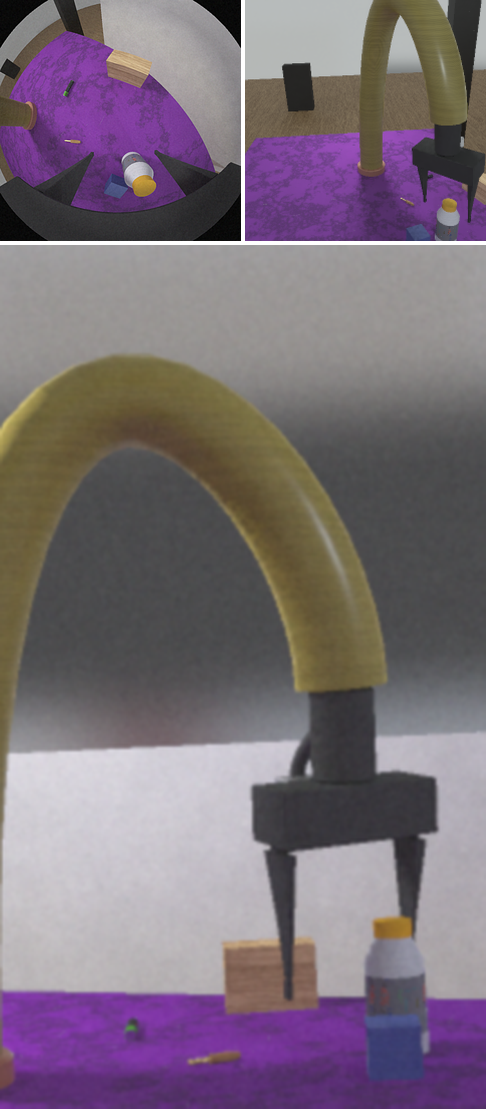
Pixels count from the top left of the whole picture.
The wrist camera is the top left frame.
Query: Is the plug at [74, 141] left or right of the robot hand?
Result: left
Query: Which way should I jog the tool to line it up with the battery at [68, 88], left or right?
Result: left
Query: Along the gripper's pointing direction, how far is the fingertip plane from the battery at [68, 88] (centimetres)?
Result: around 4.5cm
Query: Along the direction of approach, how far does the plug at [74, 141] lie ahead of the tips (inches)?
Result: around 1.4in
